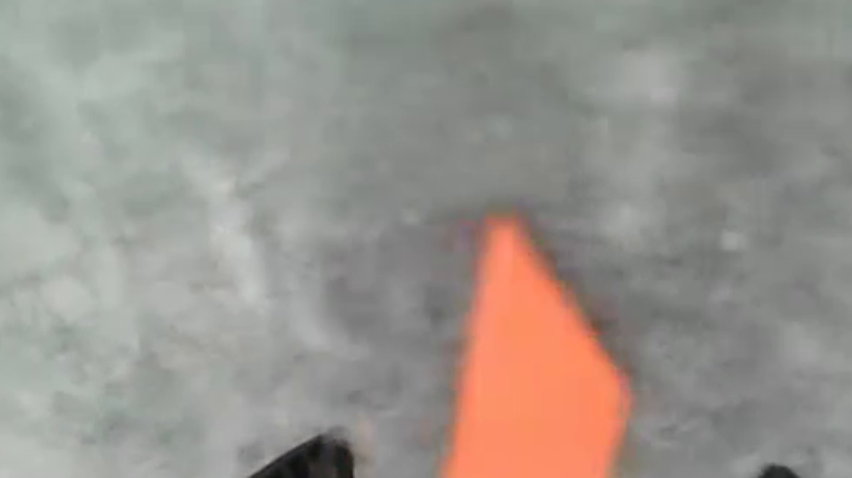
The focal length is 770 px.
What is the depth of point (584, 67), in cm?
11.6
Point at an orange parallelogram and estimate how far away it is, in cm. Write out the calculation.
Pixel: (536, 422)
Edge pixels: (457, 412), (622, 441)
Span in the image = √((622 - 457)² + (441 - 412)²) = 168 px
Physical span ≈ 3.0 cm
Distance = focal length · physical span / span in the image = 770 · 3.0 / 168 = 13.8 cm
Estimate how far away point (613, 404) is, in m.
0.136
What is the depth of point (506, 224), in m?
0.125
